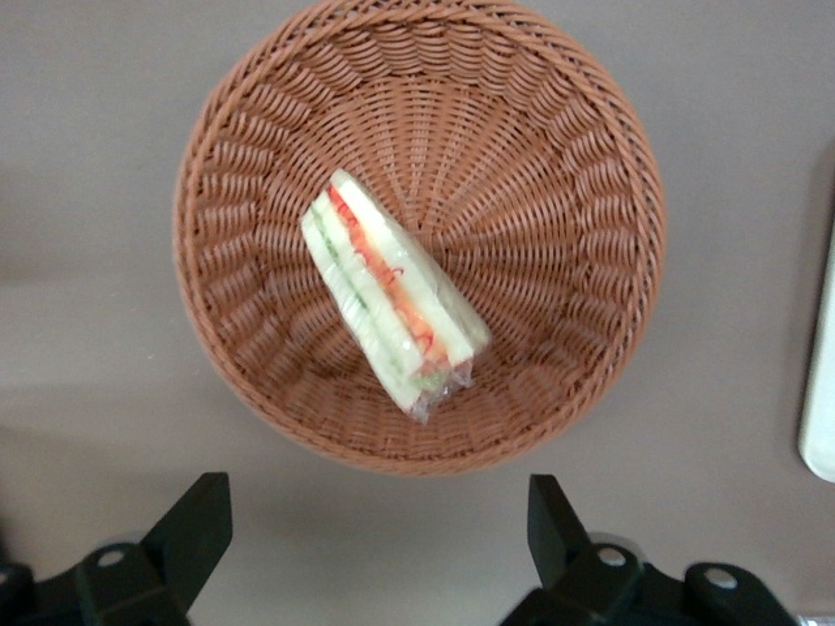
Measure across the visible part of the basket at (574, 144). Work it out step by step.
True span ~ 28.8 cm
Edge pixels: (175, 237), (664, 237)
Span in pixels = 664 - 175 = 489 px
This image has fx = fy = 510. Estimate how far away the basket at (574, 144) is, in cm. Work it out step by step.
Distance from the camera = focal length * true span / span in pixels = 510 * 28.8 / 489 = 30.0 cm
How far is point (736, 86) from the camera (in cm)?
31.6
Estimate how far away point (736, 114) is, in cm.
32.1
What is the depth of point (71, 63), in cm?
32.3
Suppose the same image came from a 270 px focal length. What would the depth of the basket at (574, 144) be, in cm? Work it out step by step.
Distance from the camera = focal length * true span / span in pixels = 270 * 28.8 / 489 = 15.9 cm
